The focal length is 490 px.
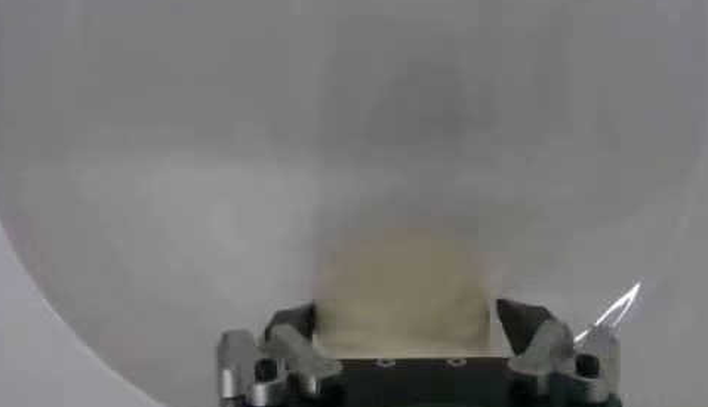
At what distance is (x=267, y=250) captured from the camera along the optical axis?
229 mm

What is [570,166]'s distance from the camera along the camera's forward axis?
237mm

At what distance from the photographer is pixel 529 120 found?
0.231 metres

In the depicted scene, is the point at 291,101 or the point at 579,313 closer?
the point at 291,101

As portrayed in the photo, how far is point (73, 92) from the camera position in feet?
0.670

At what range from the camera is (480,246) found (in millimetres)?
238

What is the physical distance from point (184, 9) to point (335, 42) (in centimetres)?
6.4

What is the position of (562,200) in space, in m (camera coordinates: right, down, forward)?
(0.105, -0.001, 0.240)

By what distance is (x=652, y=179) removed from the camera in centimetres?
24.6

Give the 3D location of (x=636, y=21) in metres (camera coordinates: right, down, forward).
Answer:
(0.136, -0.088, 0.224)

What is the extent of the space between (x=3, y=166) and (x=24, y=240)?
0.031 m

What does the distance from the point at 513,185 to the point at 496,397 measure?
11.8 centimetres

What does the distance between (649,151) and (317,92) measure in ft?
0.563

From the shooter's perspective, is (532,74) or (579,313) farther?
(579,313)

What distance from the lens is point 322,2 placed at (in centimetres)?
21.4

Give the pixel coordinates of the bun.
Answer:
(399, 283)

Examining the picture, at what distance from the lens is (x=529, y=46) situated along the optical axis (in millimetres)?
225
